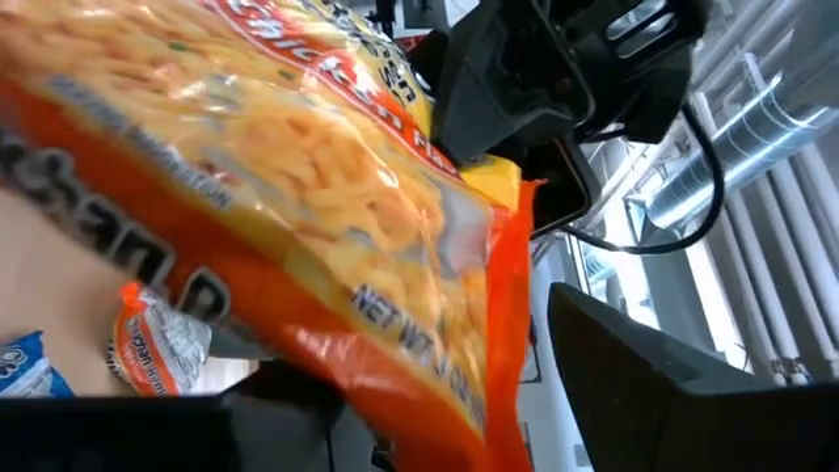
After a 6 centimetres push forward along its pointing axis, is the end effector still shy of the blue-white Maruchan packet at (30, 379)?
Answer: yes
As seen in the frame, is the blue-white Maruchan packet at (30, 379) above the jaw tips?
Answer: no
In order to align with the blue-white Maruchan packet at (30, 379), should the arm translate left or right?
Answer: left
